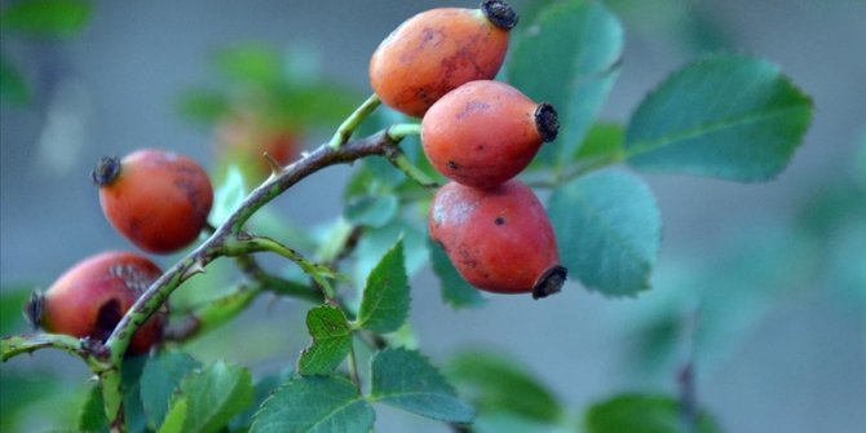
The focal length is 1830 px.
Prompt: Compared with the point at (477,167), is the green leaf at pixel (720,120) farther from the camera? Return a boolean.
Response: True

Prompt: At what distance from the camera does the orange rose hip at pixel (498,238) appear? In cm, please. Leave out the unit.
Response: 23.8

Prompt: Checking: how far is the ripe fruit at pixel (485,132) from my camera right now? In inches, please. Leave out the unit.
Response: 9.2

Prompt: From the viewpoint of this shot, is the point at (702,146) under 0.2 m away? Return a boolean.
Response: False

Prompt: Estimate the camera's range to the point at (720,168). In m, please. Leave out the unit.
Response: 0.302

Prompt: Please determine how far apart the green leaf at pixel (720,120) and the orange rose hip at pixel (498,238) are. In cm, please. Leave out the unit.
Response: 8.0

